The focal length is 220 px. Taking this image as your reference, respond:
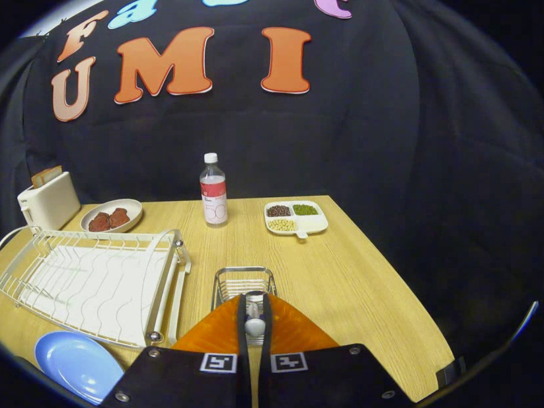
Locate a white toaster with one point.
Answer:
(48, 202)

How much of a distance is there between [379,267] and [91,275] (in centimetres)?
56.8

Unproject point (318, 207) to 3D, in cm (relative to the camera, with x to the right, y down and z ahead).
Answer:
(12.5, 1.2, 57.5)

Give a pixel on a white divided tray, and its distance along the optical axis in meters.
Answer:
(297, 217), 0.524 meters

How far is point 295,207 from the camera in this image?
57.6 cm

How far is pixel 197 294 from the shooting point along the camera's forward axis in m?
0.301

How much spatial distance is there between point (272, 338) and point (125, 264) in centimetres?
37.8

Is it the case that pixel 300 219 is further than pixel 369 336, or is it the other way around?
pixel 300 219

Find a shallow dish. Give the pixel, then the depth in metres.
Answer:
(112, 215), 0.485 metres

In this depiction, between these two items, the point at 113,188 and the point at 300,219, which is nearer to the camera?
the point at 300,219

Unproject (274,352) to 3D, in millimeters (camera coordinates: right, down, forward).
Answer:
(3, 74, 72)

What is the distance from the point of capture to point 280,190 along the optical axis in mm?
744

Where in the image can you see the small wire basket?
[244,282]

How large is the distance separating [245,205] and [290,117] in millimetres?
348

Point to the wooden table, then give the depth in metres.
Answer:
(352, 285), 0.335 metres

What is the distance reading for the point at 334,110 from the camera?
0.636 metres

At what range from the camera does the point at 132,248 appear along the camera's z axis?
382 mm

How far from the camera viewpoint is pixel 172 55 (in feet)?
1.509

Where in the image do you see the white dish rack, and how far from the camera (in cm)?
(94, 285), 26.3 cm

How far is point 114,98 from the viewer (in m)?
0.491

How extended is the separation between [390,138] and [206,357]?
832 millimetres

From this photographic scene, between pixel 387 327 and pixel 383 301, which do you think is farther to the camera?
pixel 383 301

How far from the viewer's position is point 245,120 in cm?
61.7
